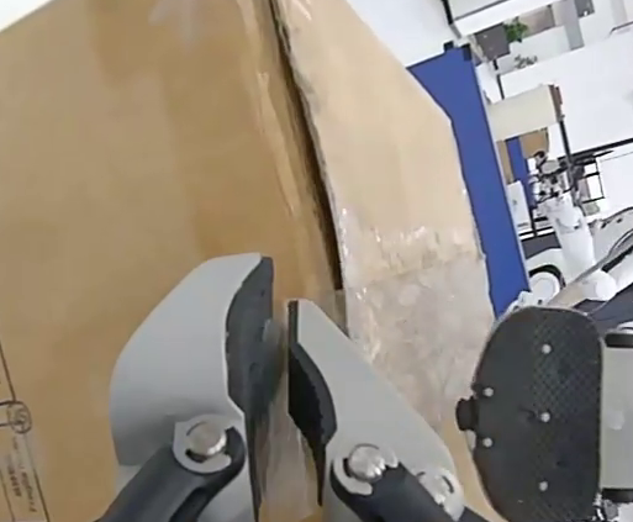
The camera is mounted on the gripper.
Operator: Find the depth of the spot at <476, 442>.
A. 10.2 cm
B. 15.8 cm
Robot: B.
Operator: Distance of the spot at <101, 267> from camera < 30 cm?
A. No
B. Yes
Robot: B.
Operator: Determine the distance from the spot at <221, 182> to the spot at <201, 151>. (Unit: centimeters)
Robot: 0.9 cm.
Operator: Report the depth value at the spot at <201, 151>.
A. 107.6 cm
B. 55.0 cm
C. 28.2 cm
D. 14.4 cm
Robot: D.
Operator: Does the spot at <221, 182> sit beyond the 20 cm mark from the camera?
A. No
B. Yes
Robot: A.
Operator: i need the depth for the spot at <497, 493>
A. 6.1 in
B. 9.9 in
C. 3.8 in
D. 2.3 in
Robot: A.
